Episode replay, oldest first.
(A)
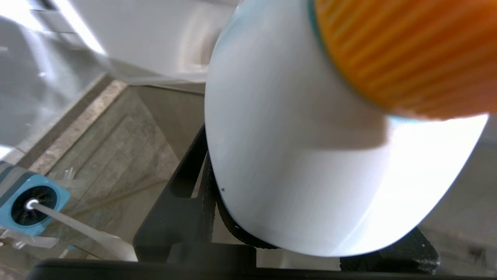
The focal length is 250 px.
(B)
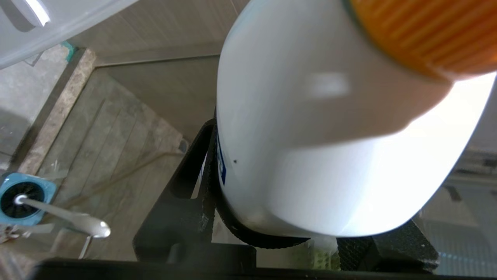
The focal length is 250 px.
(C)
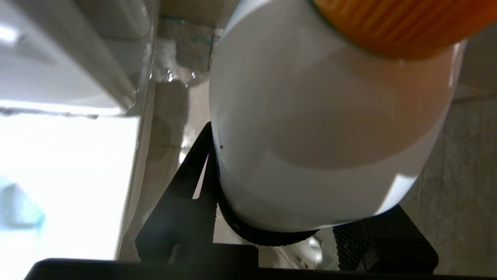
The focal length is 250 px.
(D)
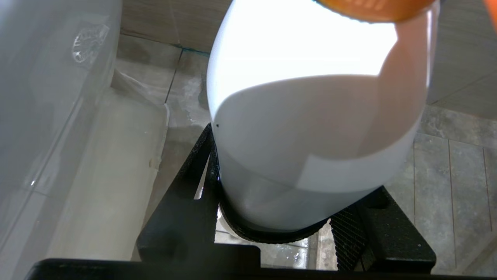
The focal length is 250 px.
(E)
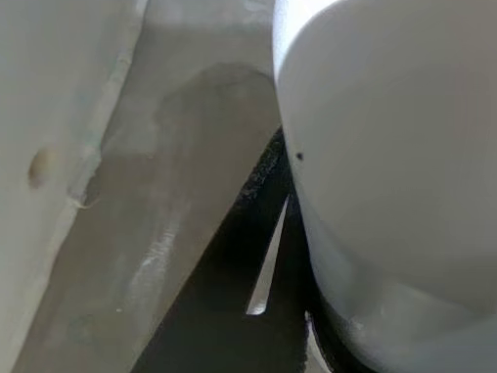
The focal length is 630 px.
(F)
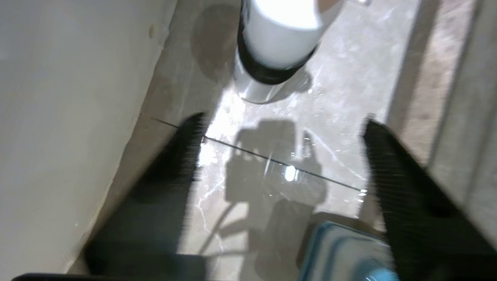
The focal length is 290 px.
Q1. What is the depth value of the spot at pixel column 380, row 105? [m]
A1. 0.371

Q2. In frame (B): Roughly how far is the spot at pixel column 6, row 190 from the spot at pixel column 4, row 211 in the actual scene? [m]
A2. 0.039

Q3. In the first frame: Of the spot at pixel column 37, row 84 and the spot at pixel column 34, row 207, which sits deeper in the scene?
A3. spot at pixel column 37, row 84

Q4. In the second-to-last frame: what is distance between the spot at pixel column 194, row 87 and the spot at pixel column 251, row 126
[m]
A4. 0.034

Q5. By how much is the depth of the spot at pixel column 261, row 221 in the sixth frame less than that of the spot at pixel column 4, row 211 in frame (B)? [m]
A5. 0.101

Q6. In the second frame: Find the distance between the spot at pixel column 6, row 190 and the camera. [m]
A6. 0.467

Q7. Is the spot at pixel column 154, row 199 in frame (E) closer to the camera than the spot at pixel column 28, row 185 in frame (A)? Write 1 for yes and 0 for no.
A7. 1

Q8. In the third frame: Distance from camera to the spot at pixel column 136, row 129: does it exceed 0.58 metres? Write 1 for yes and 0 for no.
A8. 0

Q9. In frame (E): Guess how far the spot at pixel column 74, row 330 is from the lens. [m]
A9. 0.298

